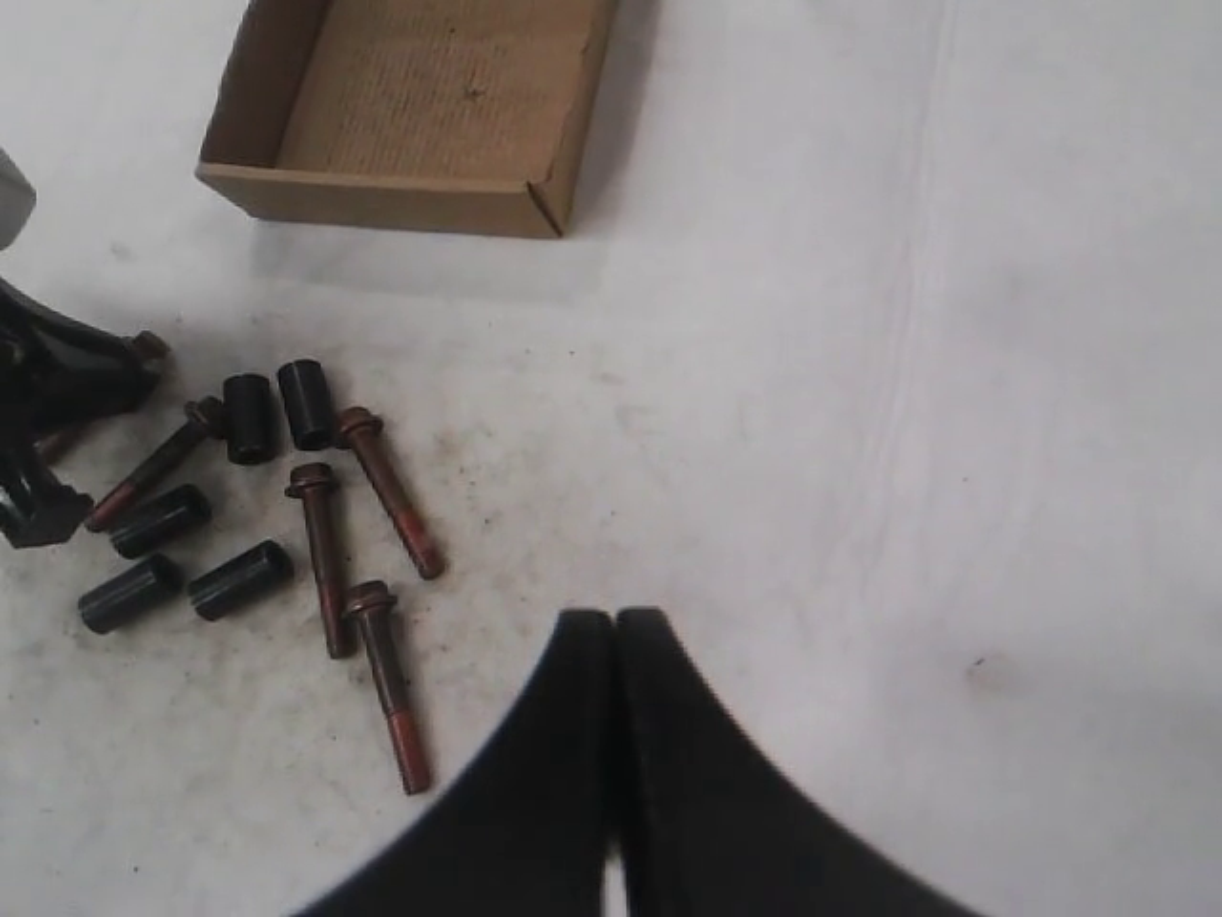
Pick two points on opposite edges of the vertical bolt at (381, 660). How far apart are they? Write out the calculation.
Actual size ≈ 7.4 cm
Opposite edges: (365, 582), (409, 794)
Apparent size = √((409 − 365)² + (794 − 582)²) = 217 px
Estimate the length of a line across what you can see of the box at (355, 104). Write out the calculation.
Actual size ≈ 16.3 cm
Opposite edges: (219, 96), (589, 120)
Apparent size = √((589 − 219)² + (120 − 96)²) = 371 px
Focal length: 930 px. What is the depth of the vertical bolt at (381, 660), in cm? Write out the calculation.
Depth = focal length × actual size / apparent size = 930 × 7.4 / 217 = 31.7 cm
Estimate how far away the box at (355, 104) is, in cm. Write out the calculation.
Depth = focal length × actual size / apparent size = 930 × 16.3 / 371 = 40.9 cm
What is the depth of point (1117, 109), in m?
0.34
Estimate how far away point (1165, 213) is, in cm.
32.6
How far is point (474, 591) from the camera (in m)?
0.34
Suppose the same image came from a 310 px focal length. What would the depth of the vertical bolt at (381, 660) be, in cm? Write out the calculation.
Depth = focal length × actual size / apparent size = 310 × 7.4 / 217 = 10.6 cm
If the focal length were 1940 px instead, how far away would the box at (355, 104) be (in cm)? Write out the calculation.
Depth = focal length × actual size / apparent size = 1940 × 16.3 / 371 = 85.2 cm
